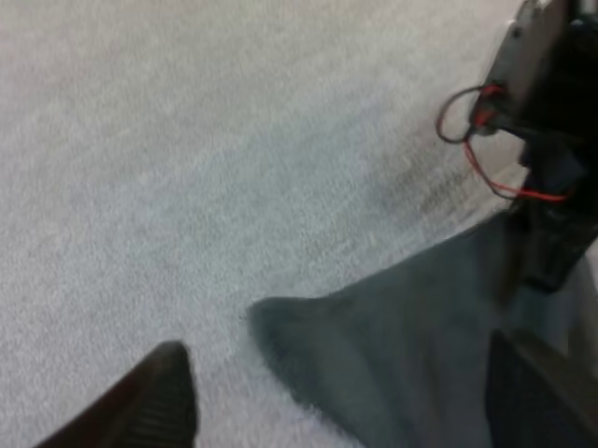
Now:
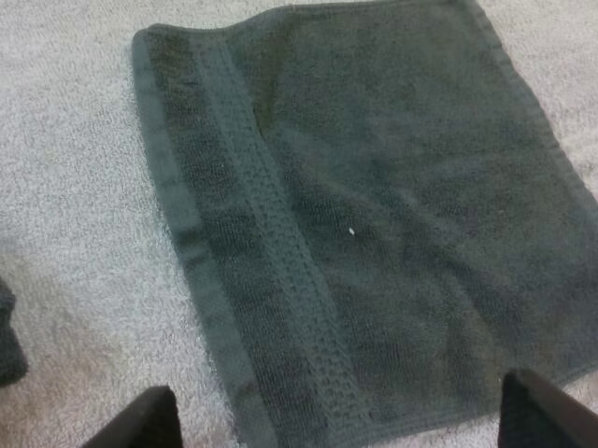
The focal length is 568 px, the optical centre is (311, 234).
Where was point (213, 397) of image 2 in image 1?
out of view
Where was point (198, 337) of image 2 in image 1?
out of view
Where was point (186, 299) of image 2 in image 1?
out of view
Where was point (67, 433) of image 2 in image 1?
out of view
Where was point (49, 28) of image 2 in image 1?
out of view
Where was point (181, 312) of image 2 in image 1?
out of view
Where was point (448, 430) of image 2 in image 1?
out of view
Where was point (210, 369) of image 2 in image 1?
out of view
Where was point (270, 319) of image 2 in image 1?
out of view
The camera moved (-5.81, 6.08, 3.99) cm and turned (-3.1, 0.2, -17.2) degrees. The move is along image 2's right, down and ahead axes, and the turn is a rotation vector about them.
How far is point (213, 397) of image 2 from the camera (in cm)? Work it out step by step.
In image 1: out of view, so can't triangulate
Depth ≈ 29.6 cm
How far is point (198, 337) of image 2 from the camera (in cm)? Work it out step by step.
In image 1: out of view, so can't triangulate
Depth ≈ 30.5 cm
